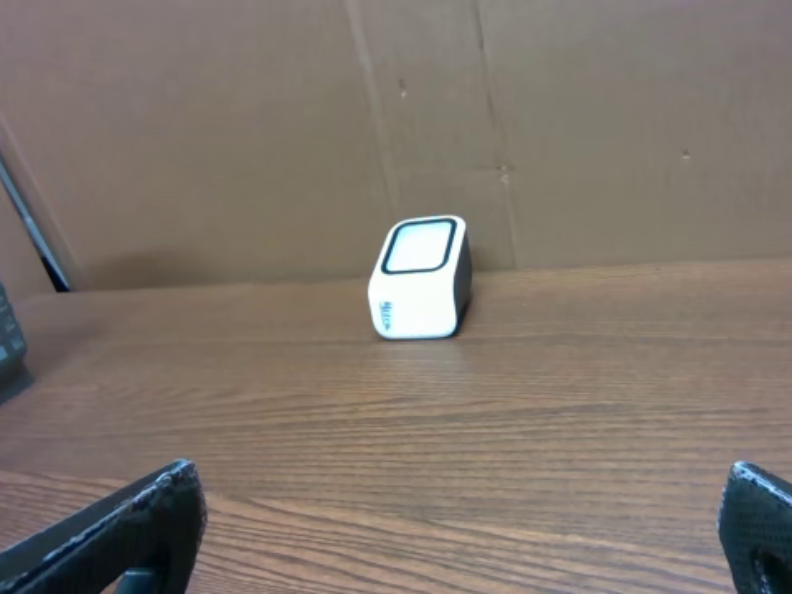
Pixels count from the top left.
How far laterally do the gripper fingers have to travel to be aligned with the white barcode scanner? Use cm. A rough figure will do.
Left 4 centimeters

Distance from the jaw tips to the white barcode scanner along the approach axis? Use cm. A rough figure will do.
41 centimeters

